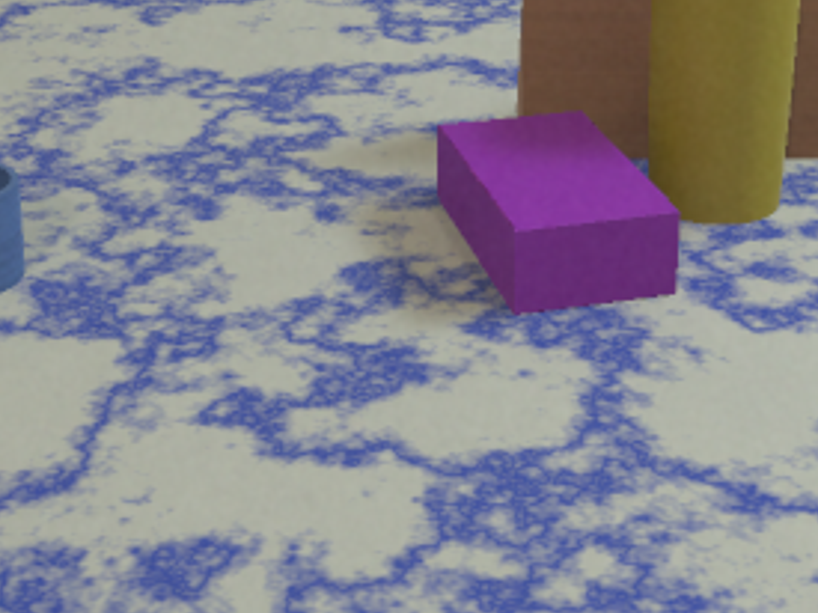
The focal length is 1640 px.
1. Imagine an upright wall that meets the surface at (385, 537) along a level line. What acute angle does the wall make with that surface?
90°
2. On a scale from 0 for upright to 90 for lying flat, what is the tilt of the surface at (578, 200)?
90°
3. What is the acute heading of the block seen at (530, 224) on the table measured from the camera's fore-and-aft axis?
13°
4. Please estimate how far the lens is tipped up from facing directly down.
63°
